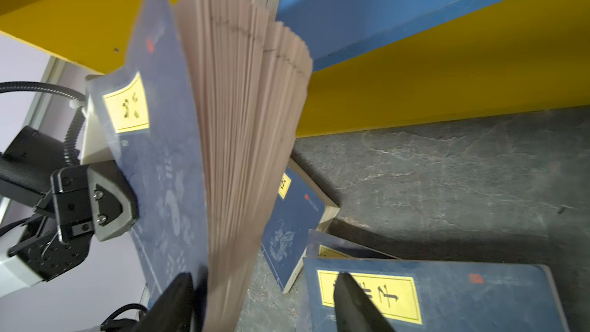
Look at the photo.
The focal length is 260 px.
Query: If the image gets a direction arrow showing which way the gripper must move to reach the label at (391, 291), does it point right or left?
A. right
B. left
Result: A. right
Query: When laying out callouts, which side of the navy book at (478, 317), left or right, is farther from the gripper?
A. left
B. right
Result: B. right
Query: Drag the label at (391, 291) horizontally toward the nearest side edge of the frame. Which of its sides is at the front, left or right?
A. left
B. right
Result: B. right
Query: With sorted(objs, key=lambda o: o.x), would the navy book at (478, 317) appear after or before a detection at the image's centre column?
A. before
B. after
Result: B. after
